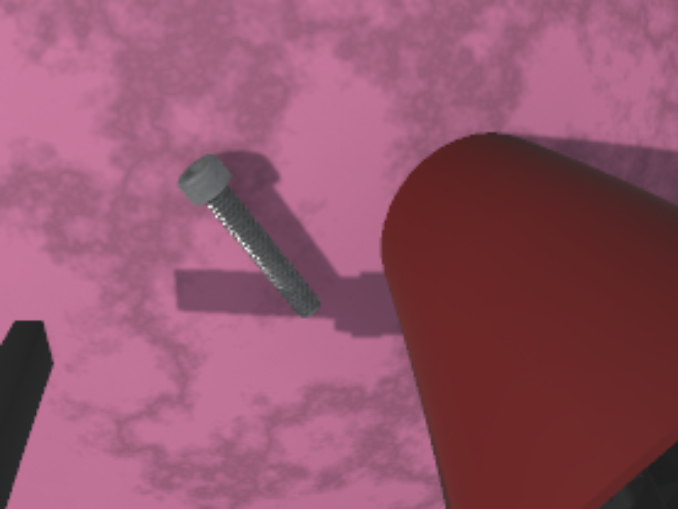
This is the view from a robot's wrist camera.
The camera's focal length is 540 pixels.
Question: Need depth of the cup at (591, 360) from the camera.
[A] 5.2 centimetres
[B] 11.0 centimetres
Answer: [A]

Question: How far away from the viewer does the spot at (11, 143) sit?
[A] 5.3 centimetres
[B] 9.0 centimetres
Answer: [B]

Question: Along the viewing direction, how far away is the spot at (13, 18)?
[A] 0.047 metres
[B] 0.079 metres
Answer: [B]

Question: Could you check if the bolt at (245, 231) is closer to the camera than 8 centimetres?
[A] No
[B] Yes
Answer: [A]

